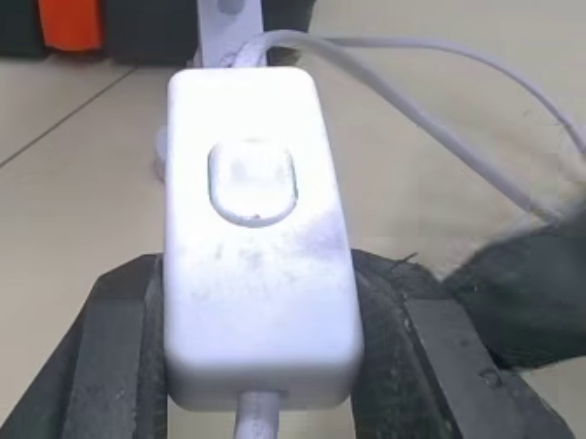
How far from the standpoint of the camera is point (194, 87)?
106mm

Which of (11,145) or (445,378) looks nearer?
(445,378)

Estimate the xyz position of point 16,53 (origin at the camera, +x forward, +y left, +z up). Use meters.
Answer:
(0.349, 0.147, 0.089)

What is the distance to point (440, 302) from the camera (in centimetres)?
7.7

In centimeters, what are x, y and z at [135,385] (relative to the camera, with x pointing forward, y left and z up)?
(6.4, 1.5, -1.6)

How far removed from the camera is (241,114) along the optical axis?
0.337 feet

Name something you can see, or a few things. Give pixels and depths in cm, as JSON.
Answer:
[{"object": "small white oblong rocker switch", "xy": [253, 178], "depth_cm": 9.3}]

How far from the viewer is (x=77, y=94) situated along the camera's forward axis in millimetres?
329

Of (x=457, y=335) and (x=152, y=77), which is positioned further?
(x=152, y=77)

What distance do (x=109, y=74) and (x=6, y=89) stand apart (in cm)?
5.3

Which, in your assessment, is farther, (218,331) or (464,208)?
(464,208)

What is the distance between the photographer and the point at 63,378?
0.215ft

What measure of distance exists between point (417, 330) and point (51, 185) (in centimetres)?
22.9

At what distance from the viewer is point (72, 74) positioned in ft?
1.14

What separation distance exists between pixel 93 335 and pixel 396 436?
33 millimetres

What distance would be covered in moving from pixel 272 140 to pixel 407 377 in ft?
0.14

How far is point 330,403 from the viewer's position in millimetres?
87

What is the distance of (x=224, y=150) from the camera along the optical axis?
3.73 inches
